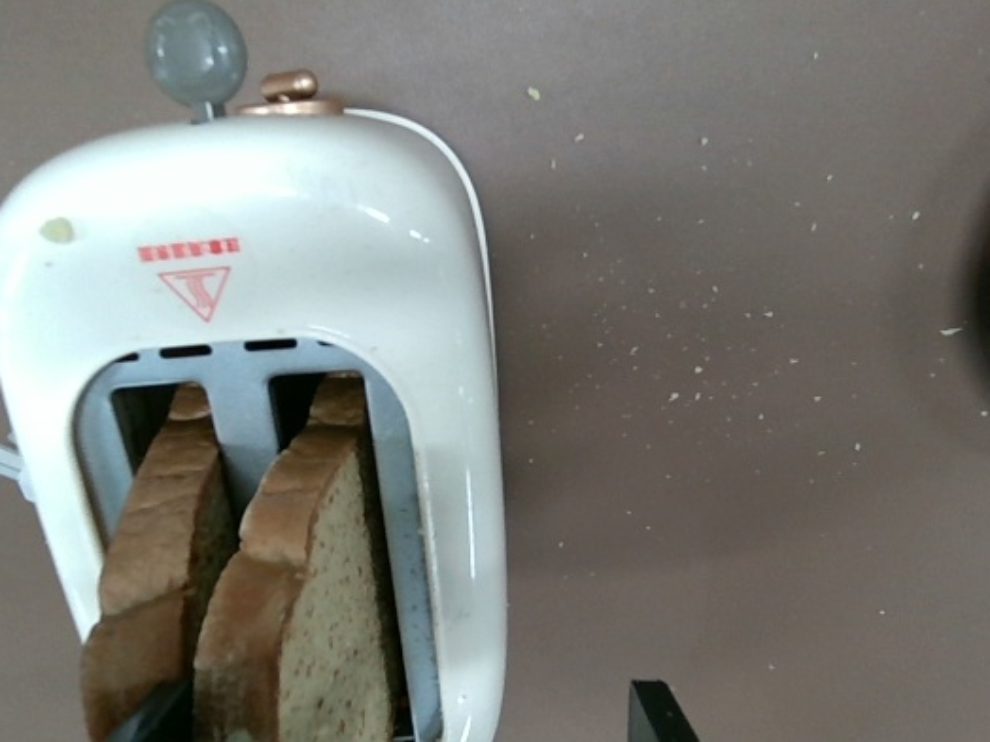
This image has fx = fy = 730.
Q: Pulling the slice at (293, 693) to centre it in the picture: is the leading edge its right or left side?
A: Right
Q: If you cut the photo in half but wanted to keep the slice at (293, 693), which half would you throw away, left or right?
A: Right
